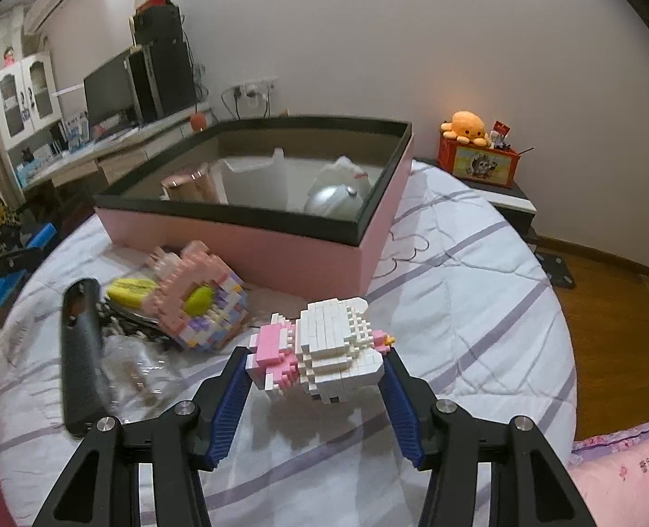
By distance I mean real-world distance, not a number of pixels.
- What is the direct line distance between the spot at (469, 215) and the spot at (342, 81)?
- 1114 mm
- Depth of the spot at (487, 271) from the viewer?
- 178 mm
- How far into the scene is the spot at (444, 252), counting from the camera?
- 194 mm
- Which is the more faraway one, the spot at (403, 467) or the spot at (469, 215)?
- the spot at (469, 215)
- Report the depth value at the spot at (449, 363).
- 128 mm
